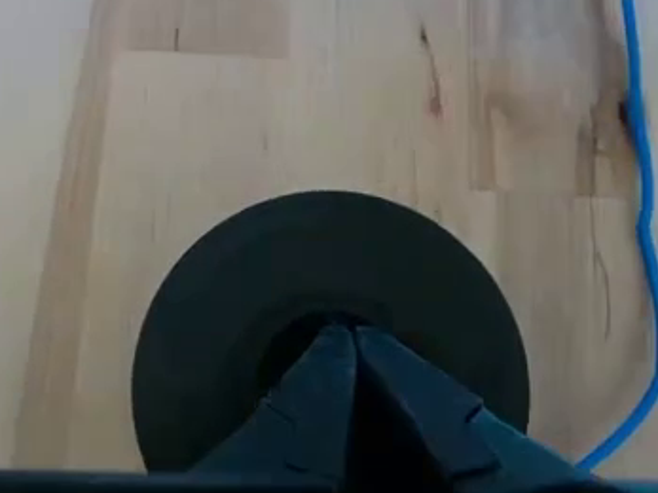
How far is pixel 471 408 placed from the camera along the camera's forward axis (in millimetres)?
73

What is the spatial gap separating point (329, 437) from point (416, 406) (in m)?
0.01

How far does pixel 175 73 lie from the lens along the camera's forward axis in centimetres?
15.8

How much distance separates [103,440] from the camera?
0.14m

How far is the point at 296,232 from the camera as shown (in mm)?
120

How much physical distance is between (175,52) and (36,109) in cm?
3.9

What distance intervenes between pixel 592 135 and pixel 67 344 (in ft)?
0.47

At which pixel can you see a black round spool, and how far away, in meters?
[319,253], 0.119 meters

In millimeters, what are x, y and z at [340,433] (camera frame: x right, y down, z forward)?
(1, 20, 67)

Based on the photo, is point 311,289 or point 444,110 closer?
point 311,289

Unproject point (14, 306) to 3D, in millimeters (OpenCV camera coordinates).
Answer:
(-76, 14, 141)

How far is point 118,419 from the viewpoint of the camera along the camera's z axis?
138 mm

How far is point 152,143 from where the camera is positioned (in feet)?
0.50

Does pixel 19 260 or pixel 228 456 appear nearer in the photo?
pixel 228 456

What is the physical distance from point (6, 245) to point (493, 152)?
0.408 ft

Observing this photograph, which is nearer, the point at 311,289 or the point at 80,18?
the point at 311,289

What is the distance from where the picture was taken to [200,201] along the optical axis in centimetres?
15.1

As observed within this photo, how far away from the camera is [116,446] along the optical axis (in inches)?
5.36
